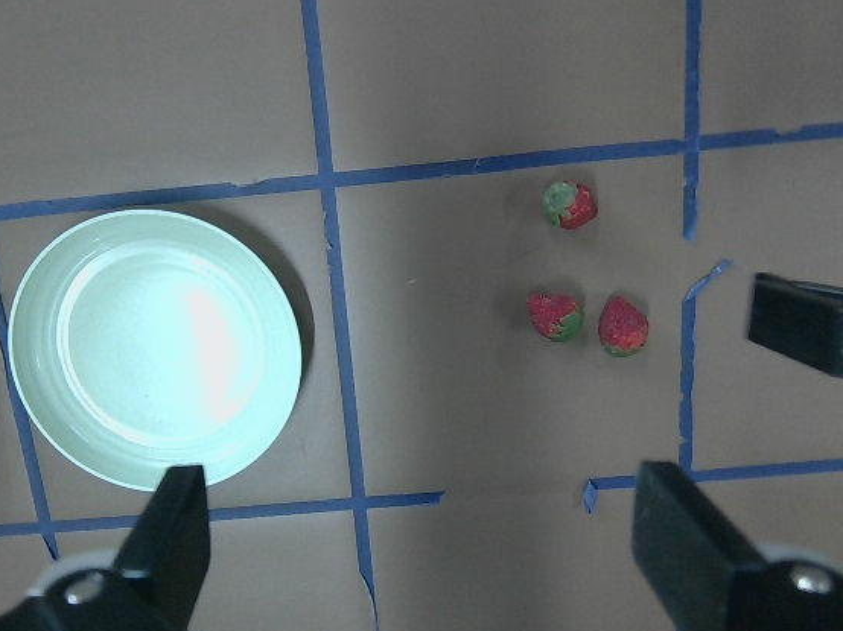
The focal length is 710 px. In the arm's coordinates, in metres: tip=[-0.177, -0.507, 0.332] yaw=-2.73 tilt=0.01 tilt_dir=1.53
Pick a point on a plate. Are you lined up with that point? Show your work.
Plate: at (154, 347)
Going straight down, the gripper lands at: (397, 264)
Gap right in the image ≈ -0.169 m
Gap up in the image ≈ -0.055 m
Image right, in the arm's axes = (cos(yaw), sin(yaw)) = (cos(-2.73), sin(-2.73)) = (-0.916, -0.400)
Image up, in the arm's axes = (-sin(yaw), cos(yaw)) = (0.400, -0.916)
Move = gap right × image right + gap up × image up = -0.169 × (-0.916, -0.400) + (-0.055) × (0.400, -0.916) = (0.133, 0.118) m
New position = tip + move = (-0.177, -0.507) + (0.133, 0.118) = (-0.044, -0.389) m
Length of the move = √(0.133² + 0.118²) = 0.178 m
Lined up (within 0.02 m)? 0.178 ≥ 0.02, so no
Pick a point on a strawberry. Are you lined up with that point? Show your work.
Strawberry: at (557, 313)
Going straight down, the gripper lands at: (397, 264)
Gap right in the image ≈ 0.104 m
Gap up in the image ≈ -0.030 m
Image right, in the arm's axes = (cos(yaw), sin(yaw)) = (cos(-2.73), sin(-2.73)) = (-0.916, -0.400)
Image up, in the arm's axes = (-sin(yaw), cos(yaw)) = (0.400, -0.916)
Move = gap right × image right + gap up × image up = 0.104 × (-0.916, -0.400) + (-0.030) × (0.400, -0.916) = (-0.107, -0.014) m
New position = tip + move = (-0.177, -0.507) + (-0.107, -0.014) = (-0.284, -0.521) m
Length of the move = √((-0.107)² + (-0.014)²) = 0.108 m
Lined up (within 0.02 m)? 0.108 ≥ 0.02, so no
